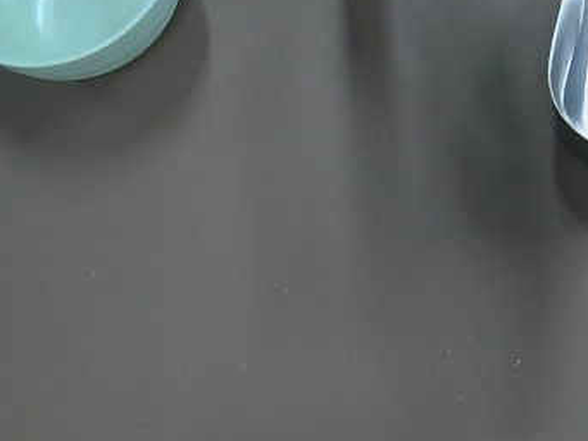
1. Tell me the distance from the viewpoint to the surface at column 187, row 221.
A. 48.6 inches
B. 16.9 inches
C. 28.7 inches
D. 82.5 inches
B.
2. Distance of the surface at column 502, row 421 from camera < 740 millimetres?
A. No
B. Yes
B.
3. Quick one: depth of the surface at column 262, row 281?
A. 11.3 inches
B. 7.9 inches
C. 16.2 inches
C.
